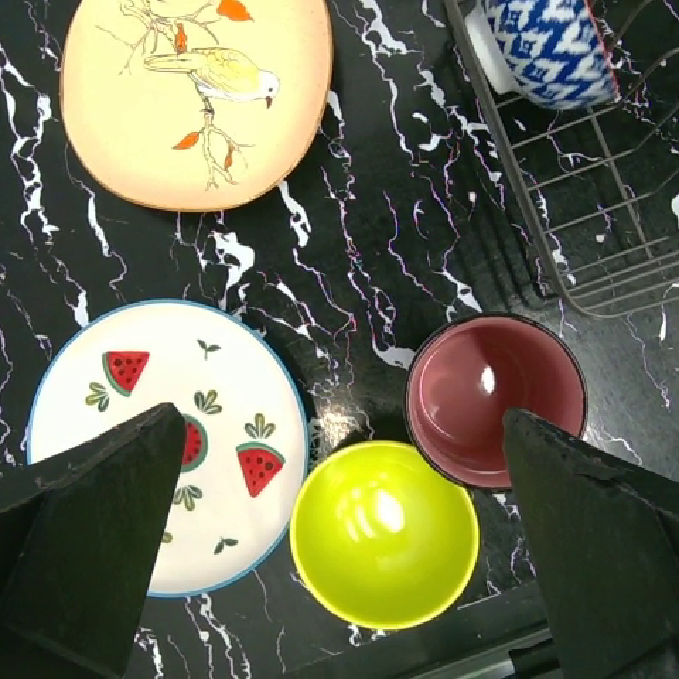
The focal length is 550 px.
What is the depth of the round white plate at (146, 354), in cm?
38.9
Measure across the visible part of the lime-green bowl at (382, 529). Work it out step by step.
Physical size ≈ 11.0 cm
Opposite edges: (308, 477), (454, 597)
Size in pixels = √((454 − 308)² + (597 − 477)²) = 189 px
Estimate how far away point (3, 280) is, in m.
0.42
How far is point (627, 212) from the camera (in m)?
0.37
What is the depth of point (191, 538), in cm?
38.8
